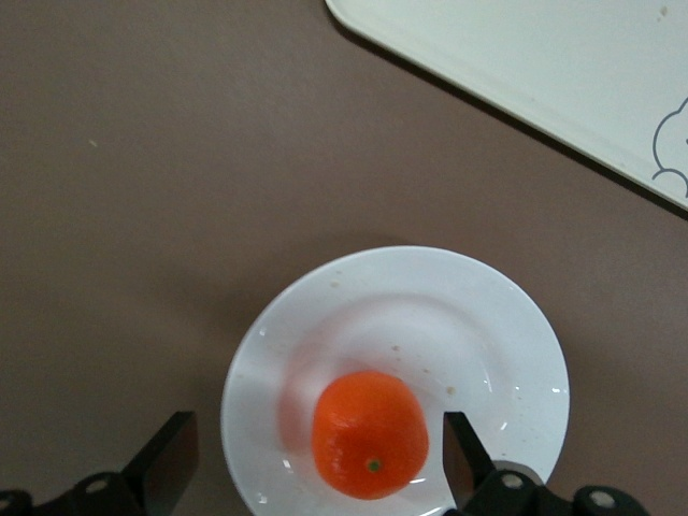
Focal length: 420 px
How far is the plate seen at x=426, y=316 beyond where the jaws currently end, along the gripper axis (cm)? Just the number. -> 11.5
State the up/down offset of the orange seen at x=369, y=441 from the gripper's pointing line in the gripper's frame. (in cm) -> down 4.1
Move the jaws to point at the plate seen at x=426, y=316: how far each way (cm)? -> right 6.3 / up 1.6
does the gripper need to shift left to line up with the orange seen at x=369, y=441
Answer yes or no. -> No
